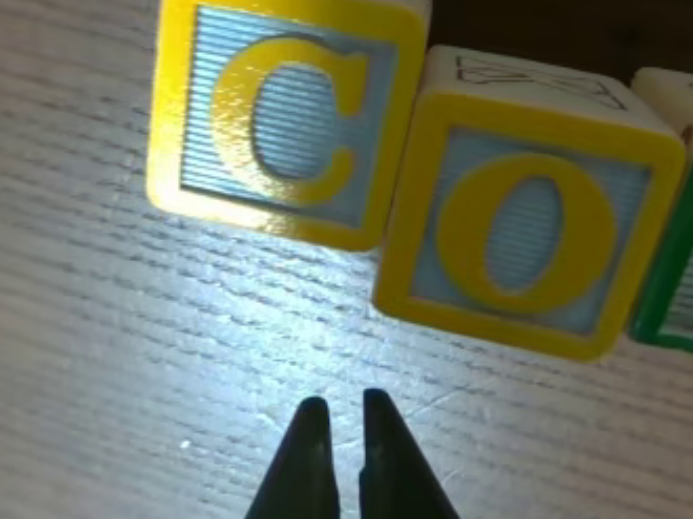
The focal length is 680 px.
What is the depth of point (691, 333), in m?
0.079
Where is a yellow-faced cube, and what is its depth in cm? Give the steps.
Pixel: (544, 158)
Opposite edges: (401, 176), (658, 233)
Apparent span = √((658 − 401)² + (233 − 176)²) = 263 px
Physical span ≈ 2.9 cm
Depth = focal length × physical span / apparent span = 680 × 2.9 / 263 = 7.5 cm
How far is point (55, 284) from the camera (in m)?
0.129
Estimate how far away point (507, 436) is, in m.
0.125
